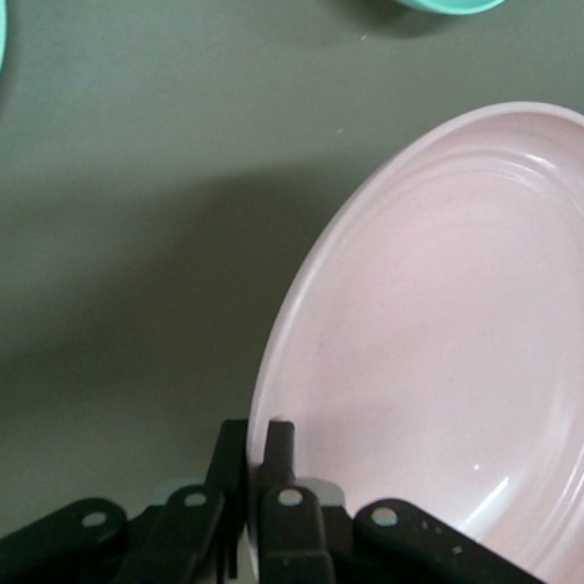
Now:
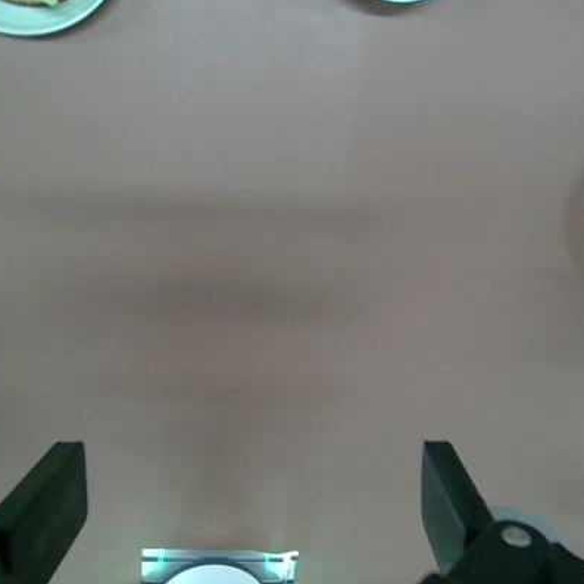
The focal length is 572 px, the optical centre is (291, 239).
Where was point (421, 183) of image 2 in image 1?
hidden
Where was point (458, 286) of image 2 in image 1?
hidden
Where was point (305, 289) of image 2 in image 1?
hidden
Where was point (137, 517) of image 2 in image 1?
out of view
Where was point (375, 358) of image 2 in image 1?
hidden
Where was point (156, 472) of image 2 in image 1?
out of view
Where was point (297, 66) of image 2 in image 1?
[317, 139]
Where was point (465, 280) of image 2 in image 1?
hidden
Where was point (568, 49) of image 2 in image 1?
out of view
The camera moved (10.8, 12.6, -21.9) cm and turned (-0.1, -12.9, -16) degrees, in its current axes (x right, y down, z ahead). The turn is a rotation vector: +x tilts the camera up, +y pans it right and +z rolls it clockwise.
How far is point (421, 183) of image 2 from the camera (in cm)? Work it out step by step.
Match in image 1: hidden, so can't triangulate
Estimated depth ~ 61.5 cm
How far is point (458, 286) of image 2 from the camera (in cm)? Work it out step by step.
Match in image 1: hidden, so can't triangulate
Estimated depth ~ 65.1 cm
